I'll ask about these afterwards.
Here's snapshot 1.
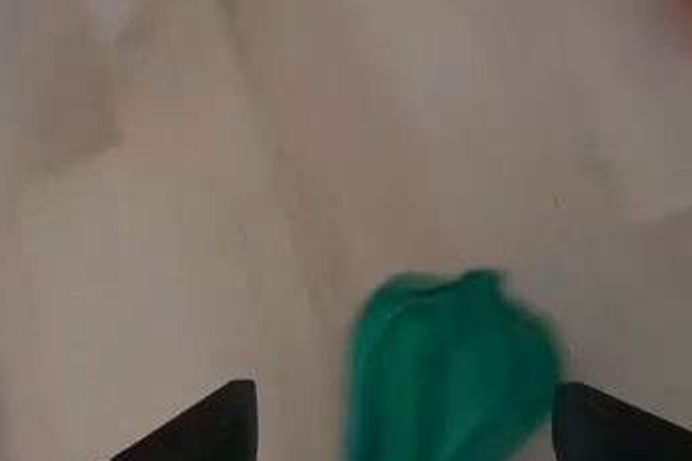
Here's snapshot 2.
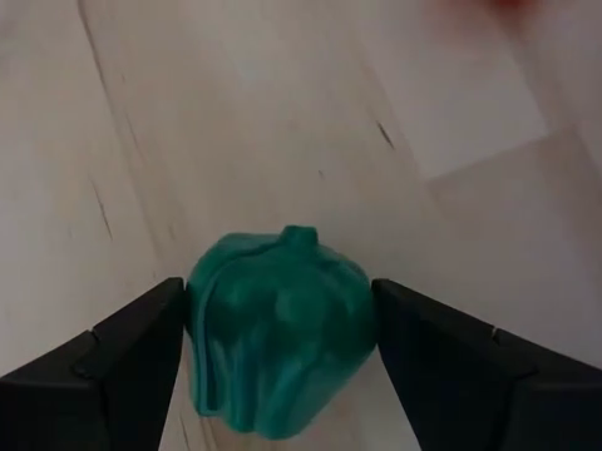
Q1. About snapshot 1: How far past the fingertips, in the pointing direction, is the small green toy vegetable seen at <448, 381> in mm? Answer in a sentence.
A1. Only counting the approach direction, the small green toy vegetable seen at <448, 381> is forward of the fingertip plane by 29 millimeters.

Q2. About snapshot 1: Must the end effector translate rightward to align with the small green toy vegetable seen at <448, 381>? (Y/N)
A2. Y

